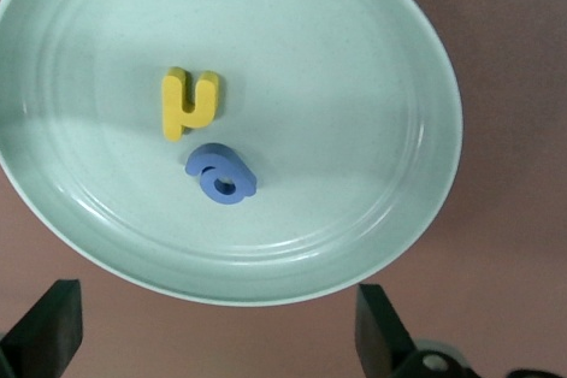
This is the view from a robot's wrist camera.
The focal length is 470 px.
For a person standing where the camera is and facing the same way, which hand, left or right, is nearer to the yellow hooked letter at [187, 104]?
left

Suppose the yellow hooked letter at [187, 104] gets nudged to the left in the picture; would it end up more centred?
no

